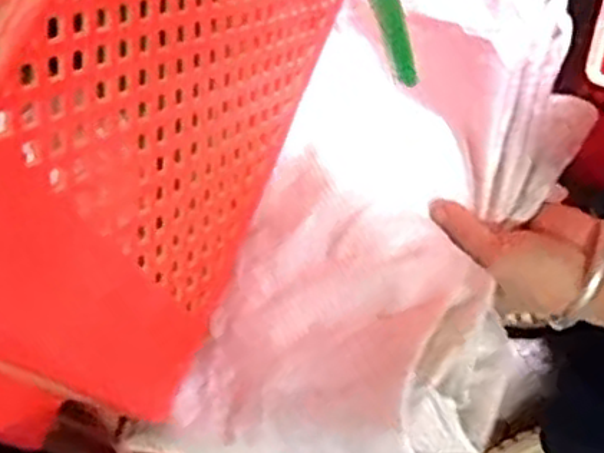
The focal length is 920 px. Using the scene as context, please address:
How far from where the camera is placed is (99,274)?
0.425m

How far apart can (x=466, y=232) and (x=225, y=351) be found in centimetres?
15.1

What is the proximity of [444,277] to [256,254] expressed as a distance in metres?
0.115

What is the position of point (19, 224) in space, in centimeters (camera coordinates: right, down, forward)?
(-10.8, -0.1, 36.5)

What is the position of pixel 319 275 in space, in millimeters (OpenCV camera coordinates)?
(9, 27, 496)

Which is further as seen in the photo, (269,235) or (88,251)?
(269,235)

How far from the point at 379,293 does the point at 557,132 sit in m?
0.163

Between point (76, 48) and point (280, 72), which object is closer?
point (76, 48)

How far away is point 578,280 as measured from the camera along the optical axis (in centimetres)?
48.6

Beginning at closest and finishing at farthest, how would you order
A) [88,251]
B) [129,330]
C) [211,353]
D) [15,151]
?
[15,151], [88,251], [129,330], [211,353]

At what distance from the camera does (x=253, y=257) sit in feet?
1.740

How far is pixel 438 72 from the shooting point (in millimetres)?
543

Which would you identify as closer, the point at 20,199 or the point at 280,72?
the point at 20,199

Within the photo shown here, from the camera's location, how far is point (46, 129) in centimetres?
36.2

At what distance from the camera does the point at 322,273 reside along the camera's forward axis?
19.54 inches

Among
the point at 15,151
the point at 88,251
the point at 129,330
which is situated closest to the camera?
the point at 15,151

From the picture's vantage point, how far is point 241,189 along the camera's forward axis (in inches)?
20.67

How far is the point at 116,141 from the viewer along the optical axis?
409 mm

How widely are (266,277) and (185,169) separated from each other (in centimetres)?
8.1

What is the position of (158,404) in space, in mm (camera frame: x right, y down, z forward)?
(-76, 95, 498)

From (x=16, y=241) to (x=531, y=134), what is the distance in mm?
305

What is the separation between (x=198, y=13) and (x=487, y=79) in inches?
6.90

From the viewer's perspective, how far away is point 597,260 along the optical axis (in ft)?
1.594
